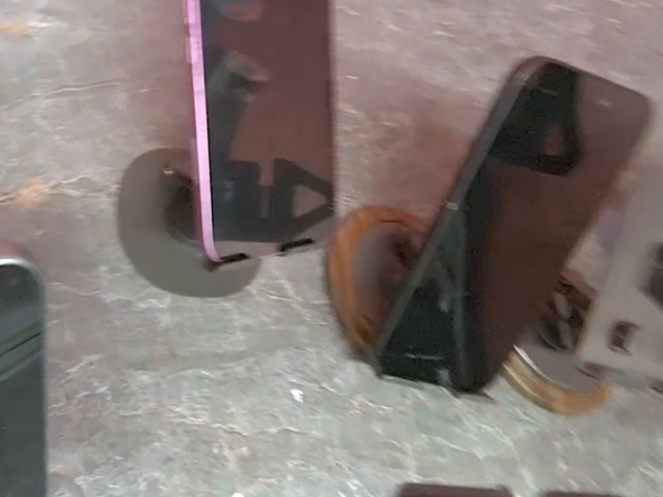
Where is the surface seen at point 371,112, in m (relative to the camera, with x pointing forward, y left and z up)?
(0.429, -0.022, 0.084)

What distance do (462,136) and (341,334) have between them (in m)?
0.183

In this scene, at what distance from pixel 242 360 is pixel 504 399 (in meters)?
0.156

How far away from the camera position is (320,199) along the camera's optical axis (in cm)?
28.9

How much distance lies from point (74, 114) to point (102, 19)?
70 millimetres

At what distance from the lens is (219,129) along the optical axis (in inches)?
9.74

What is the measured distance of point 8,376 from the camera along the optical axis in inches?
5.65

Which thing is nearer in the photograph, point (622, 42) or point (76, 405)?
point (76, 405)

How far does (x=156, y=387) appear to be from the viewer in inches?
10.97

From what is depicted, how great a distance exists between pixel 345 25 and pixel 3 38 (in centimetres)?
24.1

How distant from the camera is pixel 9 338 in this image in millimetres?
137

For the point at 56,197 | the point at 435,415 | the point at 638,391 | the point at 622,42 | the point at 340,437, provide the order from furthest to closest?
the point at 622,42
the point at 638,391
the point at 435,415
the point at 340,437
the point at 56,197

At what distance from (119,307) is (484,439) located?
206 millimetres

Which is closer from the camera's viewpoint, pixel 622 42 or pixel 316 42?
pixel 316 42

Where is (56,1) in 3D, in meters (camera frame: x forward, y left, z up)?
(0.329, 0.159, 0.137)

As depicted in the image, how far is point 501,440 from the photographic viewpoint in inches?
14.76

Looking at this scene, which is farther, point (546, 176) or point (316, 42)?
point (546, 176)

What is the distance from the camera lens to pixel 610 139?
308 mm

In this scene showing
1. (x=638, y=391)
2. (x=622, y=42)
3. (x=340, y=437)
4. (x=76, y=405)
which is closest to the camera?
(x=76, y=405)

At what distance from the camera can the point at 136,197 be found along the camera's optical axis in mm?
310

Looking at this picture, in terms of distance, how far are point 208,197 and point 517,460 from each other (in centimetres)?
22.6

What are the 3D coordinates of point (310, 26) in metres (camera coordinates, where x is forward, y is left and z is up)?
(0.270, 0.011, 0.089)

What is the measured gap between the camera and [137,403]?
0.271 meters
